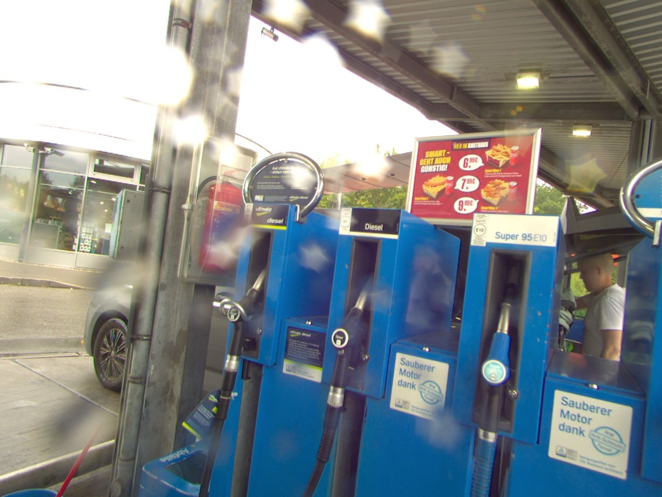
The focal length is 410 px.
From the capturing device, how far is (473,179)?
1.41 m

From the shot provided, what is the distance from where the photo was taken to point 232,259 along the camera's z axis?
1.88 m

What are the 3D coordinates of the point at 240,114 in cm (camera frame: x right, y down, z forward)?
(-44, -63, 201)

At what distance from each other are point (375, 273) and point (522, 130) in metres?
0.87

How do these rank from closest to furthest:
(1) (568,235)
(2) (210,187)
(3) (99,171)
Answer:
(1) (568,235) < (2) (210,187) < (3) (99,171)

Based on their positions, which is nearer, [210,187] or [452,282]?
[452,282]

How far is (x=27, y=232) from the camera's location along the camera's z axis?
13081mm

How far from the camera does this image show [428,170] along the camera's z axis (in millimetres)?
1361

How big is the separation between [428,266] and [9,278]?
11023mm

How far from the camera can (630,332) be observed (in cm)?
134

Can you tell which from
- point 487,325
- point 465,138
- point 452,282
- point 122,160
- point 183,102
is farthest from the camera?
point 122,160

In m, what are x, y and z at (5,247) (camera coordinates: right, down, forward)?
(-10.40, -0.04, 13.39)

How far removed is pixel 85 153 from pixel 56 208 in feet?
17.4

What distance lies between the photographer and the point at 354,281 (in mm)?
1693

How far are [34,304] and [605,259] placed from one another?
8854 millimetres

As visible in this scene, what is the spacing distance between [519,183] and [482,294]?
979 millimetres

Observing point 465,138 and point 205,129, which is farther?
point 205,129

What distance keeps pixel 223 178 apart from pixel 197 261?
37 cm

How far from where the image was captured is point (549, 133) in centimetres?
122

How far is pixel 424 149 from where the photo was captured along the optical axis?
4.33ft

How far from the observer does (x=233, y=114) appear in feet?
6.53

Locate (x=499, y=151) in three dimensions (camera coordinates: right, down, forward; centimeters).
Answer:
(49, -27, 119)
